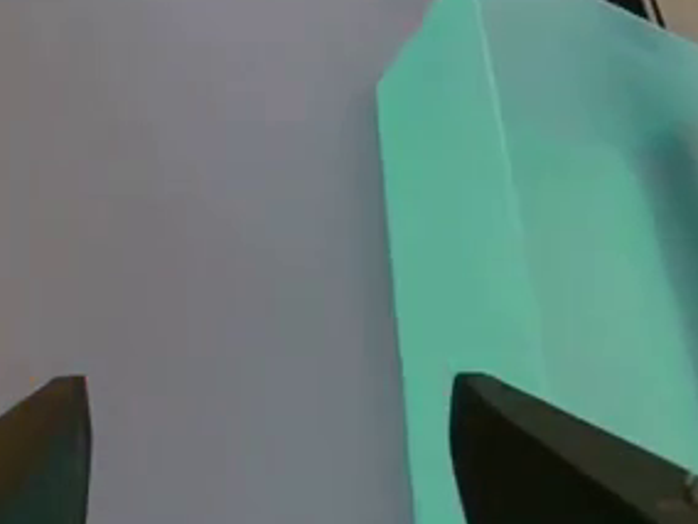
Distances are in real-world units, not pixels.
[INFO] dist pixel (45, 249) to pixel (227, 426): 8 centimeters
[INFO] dist pixel (160, 412) to pixel (369, 92): 18 centimeters
[INFO] dist pixel (153, 259) to pixel (212, 193): 4 centimeters
[INFO] depth reading for pixel (121, 163): 26 centimeters
[INFO] pixel (369, 92) distance to camera: 35 centimeters
[INFO] pixel (212, 193)/pixel (45, 249) farther from lens: pixel (212, 193)
